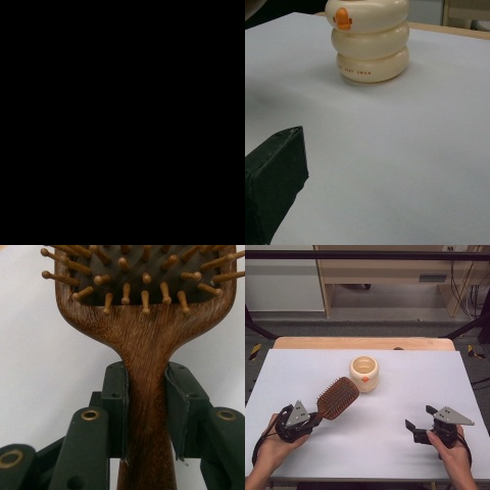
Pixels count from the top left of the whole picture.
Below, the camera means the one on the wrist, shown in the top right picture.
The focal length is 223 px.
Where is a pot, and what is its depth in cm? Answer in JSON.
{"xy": [369, 41], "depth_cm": 25.4}
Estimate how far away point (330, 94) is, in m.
0.28
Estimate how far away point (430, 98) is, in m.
0.26
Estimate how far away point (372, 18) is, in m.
0.24
